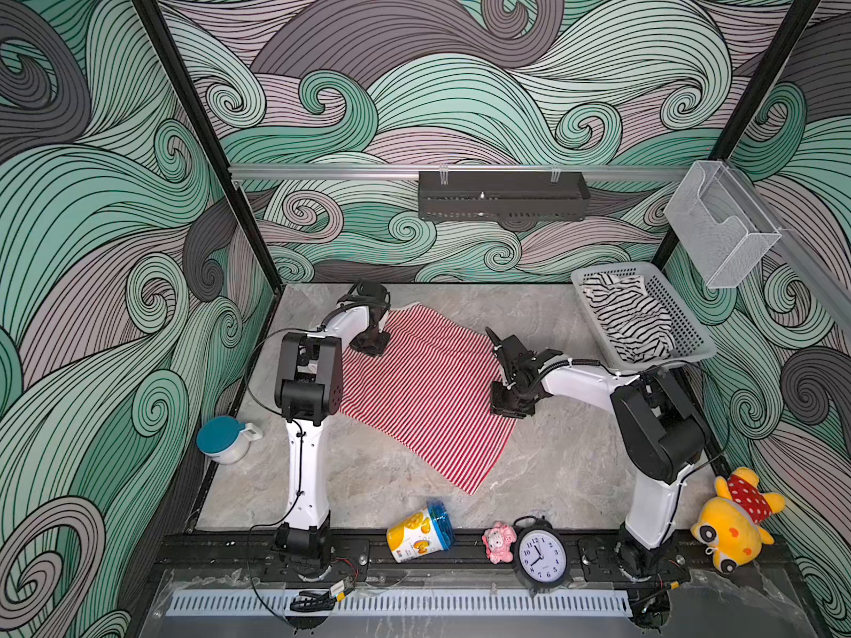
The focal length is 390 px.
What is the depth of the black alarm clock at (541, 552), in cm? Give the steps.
True span ≈ 10.5 cm
Edge pixels: (514, 557), (568, 548)
Apparent span = √((568 − 514)² + (557 − 548)²) = 55 px
Distance from the camera = focal length × true span / apparent span = 390 × 10.5 / 55 = 74.5 cm
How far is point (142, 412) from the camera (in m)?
0.732
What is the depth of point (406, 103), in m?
0.861
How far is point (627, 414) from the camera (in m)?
0.505
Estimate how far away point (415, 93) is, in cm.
84.5
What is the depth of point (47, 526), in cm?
55.3
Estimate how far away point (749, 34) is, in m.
0.765
